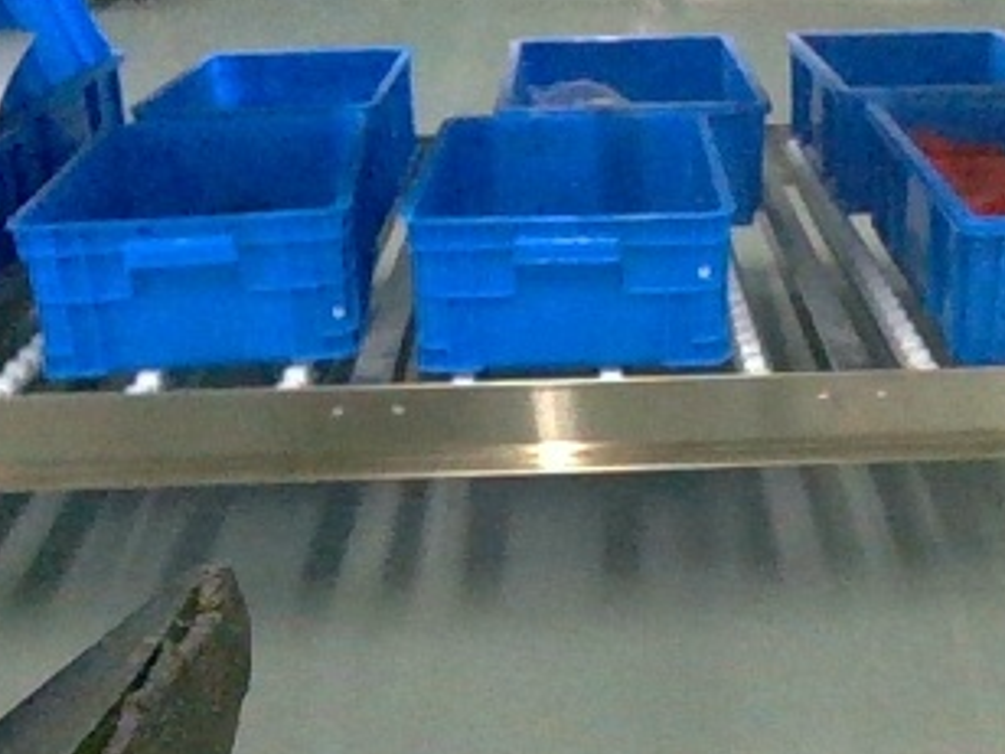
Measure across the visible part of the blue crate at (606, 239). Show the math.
Physical size ≈ 30.2 cm
Opposite edges: (413, 245), (729, 236)
Size in pixels = √((729 − 413)² + (245 − 236)²) = 316 px
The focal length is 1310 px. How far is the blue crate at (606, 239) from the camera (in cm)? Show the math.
Depth = focal length × physical size ÷ size in pixels = 1310 × 30.2 ÷ 316 = 125.2 cm
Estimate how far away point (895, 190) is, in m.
1.529
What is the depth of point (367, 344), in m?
1.346
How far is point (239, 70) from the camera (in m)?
2.010
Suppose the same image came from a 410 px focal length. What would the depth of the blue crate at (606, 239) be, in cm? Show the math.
Depth = focal length × physical size ÷ size in pixels = 410 × 30.2 ÷ 316 = 39.2 cm
